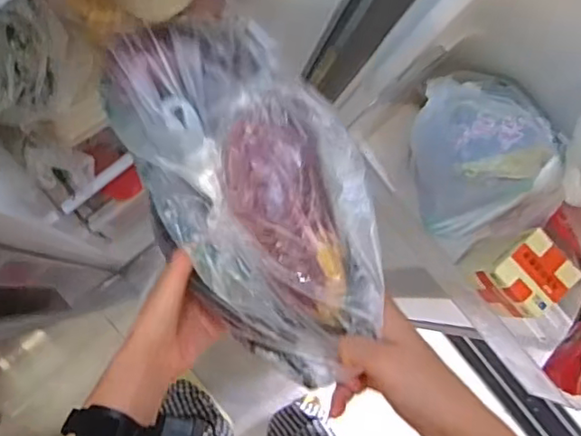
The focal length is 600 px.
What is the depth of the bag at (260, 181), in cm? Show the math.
Endpoints: (143, 30), (333, 383)
Real size ≈ 30.4 cm
Size in pixels = √((333 - 143)² + (383 - 30)²) = 401 px
Depth = focal length × real size / size in pixels = 600 × 30.4 / 401 = 45.5 cm
